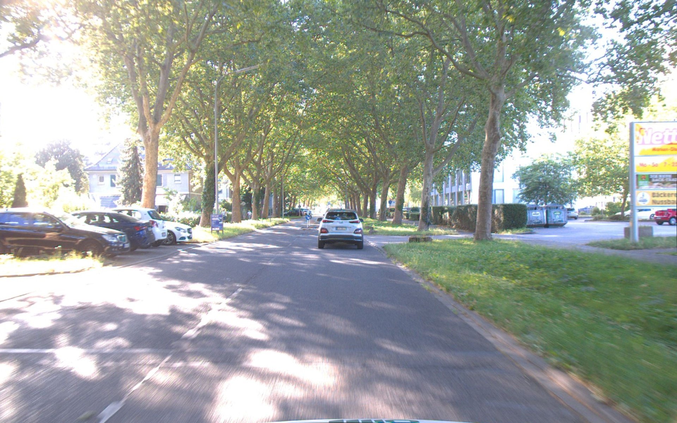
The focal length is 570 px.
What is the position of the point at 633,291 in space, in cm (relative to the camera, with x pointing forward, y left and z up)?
(943, -479, -132)

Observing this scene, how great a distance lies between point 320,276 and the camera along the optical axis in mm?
13252

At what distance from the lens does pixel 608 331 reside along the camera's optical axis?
6.31 m

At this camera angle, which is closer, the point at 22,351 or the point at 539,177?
the point at 22,351

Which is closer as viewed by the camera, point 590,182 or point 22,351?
point 22,351

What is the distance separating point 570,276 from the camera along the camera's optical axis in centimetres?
1084

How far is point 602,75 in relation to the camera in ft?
85.8

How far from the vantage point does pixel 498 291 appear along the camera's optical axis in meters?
9.98

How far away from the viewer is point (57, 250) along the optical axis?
14789 mm

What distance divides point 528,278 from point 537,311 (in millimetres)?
3486

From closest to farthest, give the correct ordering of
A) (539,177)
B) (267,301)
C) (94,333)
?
(94,333), (267,301), (539,177)

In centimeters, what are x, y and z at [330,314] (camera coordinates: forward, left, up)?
(837, 19, -149)

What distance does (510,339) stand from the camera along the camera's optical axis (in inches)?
277

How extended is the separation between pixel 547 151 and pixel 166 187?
163ft

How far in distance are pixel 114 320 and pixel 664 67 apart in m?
23.3

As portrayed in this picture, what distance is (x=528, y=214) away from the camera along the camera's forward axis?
134 feet

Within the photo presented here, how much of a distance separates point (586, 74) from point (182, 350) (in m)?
23.9

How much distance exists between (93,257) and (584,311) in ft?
45.6

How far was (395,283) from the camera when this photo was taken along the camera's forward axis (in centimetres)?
1216

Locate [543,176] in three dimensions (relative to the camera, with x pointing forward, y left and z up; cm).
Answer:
(7133, -2505, 373)

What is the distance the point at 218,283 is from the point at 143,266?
14.4 ft

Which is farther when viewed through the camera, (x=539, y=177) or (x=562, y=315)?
(x=539, y=177)

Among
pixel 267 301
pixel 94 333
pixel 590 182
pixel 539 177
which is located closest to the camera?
pixel 94 333
